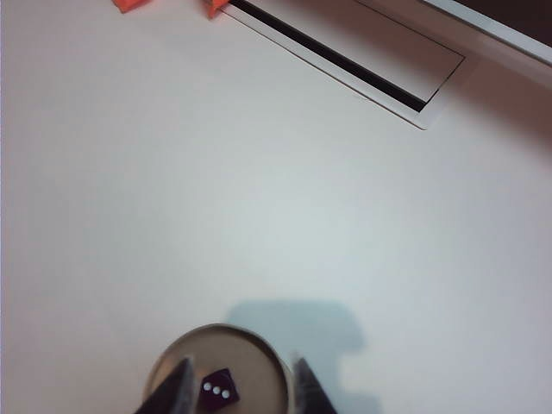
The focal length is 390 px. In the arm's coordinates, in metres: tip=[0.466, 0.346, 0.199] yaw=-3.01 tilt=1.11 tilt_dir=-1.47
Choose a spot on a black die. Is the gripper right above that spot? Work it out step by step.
Black die: pixel (219, 370)
Going straight down, the gripper lands at: (248, 391)
Gap right in the image ≈ -0.010 m
Gap up in the image ≈ 0.005 m
Image right, in the arm's axes = (cos(yaw), sin(yaw)) = (cos(-3.01), sin(-3.01)) = (-0.991, -0.131)
Image up, in the arm's axes = (-sin(yaw), cos(yaw)) = (0.131, -0.991)
Move = gap right * image right + gap up * image up = -0.010 * (-0.991, -0.131) + 0.005 * (0.131, -0.991) = (0.011, -0.004) m
Goal = tip + move = (0.466, 0.346) + (0.011, -0.004) = (0.477, 0.342) m
Distance to move = sqrt(0.011^2 + (-0.004)^2) = 0.012 m
Lined up (within 0.02 m)? 0.012 < 0.02, so yes
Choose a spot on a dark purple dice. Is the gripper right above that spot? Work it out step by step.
Dark purple dice: pixel (217, 390)
Going straight down, the gripper lands at: (248, 391)
Gap right in the image ≈ -0.010 m
Gap up in the image ≈ -0.002 m
Image right, in the arm's axes = (cos(yaw), sin(yaw)) = (cos(-3.01), sin(-3.01)) = (-0.991, -0.131)
Image up, in the arm's axes = (-sin(yaw), cos(yaw)) = (0.131, -0.991)
Move = gap right * image right + gap up * image up = -0.010 * (-0.991, -0.131) + (-0.002) * (0.131, -0.991) = (0.010, 0.003) m
Goal = tip + move = (0.466, 0.346) + (0.010, 0.003) = (0.476, 0.349) m
Distance to move = sqrt(0.010^2 + 0.003^2) = 0.010 m
Lined up (within 0.02 m)? 0.010 < 0.02, so yes
